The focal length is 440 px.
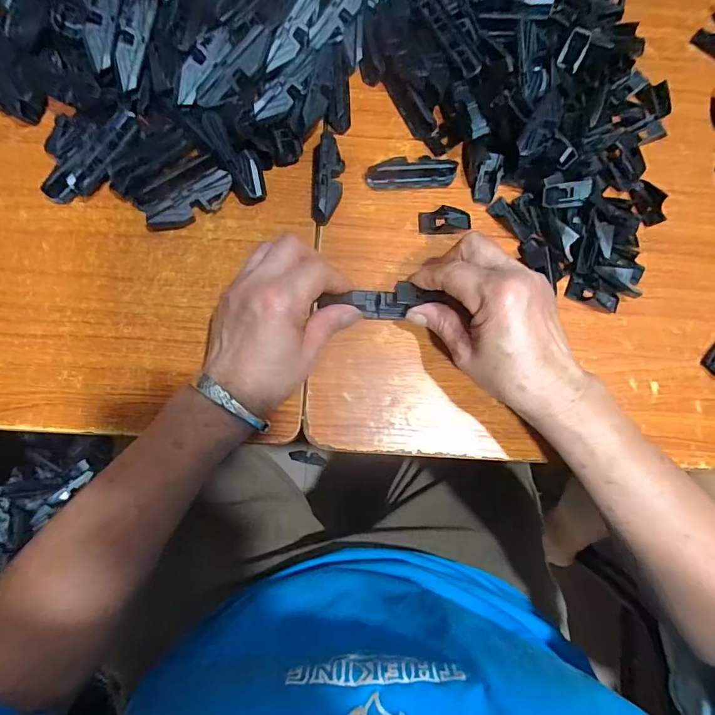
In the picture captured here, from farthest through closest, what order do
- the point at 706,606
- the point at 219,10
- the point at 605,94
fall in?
1. the point at 605,94
2. the point at 219,10
3. the point at 706,606

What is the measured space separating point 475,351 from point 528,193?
0.578ft

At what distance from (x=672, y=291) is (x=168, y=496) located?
0.417 metres

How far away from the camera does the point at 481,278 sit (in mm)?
272

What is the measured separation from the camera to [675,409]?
13.73 inches

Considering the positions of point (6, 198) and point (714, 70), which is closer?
point (6, 198)

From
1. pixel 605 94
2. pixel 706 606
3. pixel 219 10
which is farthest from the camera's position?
pixel 605 94

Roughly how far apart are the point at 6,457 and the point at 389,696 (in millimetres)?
765

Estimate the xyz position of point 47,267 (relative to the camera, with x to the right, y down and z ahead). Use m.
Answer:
(-0.243, -0.071, 0.344)

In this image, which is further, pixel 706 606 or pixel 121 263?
pixel 121 263

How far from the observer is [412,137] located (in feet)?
1.240

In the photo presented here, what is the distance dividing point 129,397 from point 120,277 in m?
0.096

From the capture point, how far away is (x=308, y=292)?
0.283 meters

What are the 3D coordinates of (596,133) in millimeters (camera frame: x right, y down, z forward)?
(204, -191, 375)

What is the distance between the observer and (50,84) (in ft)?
1.133

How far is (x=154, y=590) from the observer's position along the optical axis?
1.273 ft

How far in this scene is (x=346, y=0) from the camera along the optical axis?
1.144 ft

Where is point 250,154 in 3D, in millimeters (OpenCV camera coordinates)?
(-82, -156, 338)

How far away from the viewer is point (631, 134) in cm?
38.4

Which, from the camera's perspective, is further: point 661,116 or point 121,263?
point 661,116

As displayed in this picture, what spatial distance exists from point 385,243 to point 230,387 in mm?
174

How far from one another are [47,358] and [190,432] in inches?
5.90

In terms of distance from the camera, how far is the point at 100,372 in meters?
0.329
